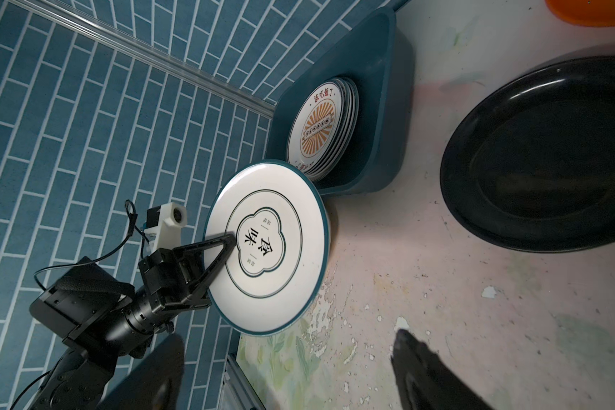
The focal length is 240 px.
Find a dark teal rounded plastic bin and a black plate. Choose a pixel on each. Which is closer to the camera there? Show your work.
Dark teal rounded plastic bin: at (372, 56), depth ~ 40.8 cm
Black plate: at (531, 163), depth ~ 21.6 cm
Depths: 21.6 < 40.8
Answer: black plate
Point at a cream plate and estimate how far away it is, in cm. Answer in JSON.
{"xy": [267, 206], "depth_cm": 27.6}
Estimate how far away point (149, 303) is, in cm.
27.5
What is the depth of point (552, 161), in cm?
20.4
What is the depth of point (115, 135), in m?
0.61
